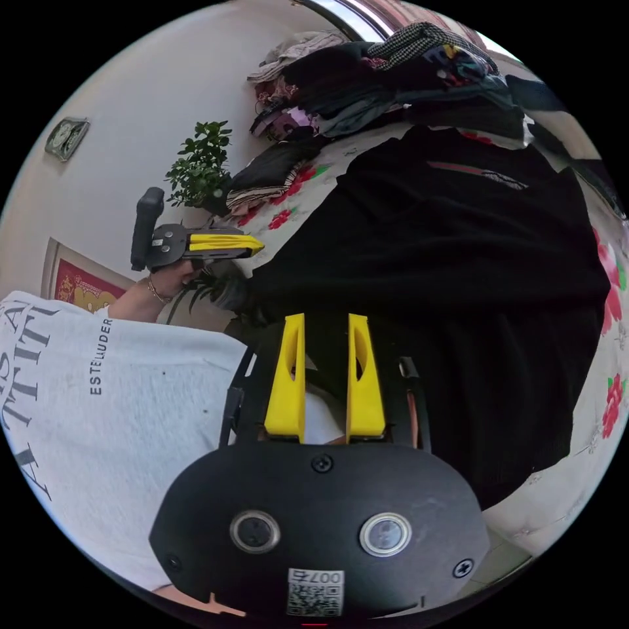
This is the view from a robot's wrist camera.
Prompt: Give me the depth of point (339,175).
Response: The z-distance from the camera to point (339,175) is 15.7 inches.

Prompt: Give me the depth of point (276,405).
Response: The z-distance from the camera to point (276,405) is 2.6 inches.

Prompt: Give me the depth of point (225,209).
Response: The z-distance from the camera to point (225,209) is 30.2 inches.

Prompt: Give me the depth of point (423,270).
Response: The z-distance from the camera to point (423,270) is 7.9 inches.

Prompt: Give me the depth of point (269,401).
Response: The z-distance from the camera to point (269,401) is 2.7 inches.

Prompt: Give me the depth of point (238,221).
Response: The z-distance from the camera to point (238,221) is 28.5 inches.

